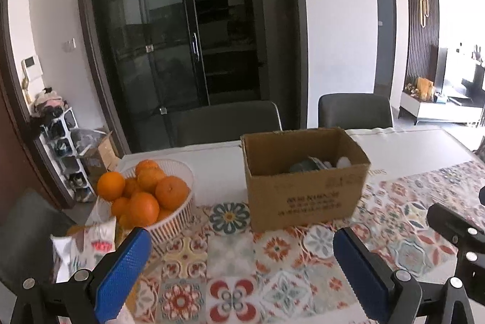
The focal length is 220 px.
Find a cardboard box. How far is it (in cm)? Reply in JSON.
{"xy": [283, 198], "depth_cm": 38.9}
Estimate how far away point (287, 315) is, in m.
0.299
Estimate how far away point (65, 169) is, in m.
1.483
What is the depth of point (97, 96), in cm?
137.5
